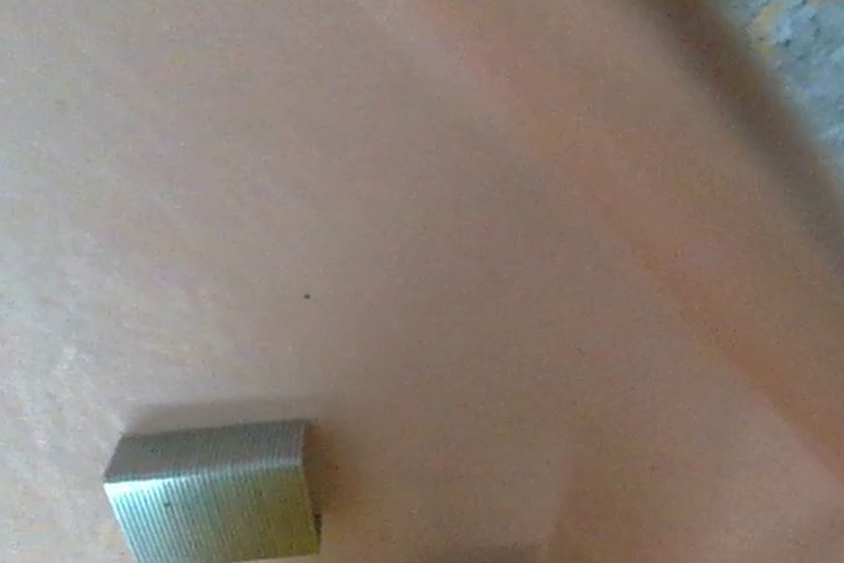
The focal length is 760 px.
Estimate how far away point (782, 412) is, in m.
0.08
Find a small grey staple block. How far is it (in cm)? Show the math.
Pixel: (200, 497)
Edge pixels: (111, 506), (307, 486)
Size in pixels = sqrt((307 - 111)**2 + (506 - 486)**2) = 197 px
Real size ~ 1.8 cm
Depth = focal length * real size / size in pixels = 760 * 1.8 / 197 = 6.9 cm
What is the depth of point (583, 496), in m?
0.08
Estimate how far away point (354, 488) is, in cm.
7.7
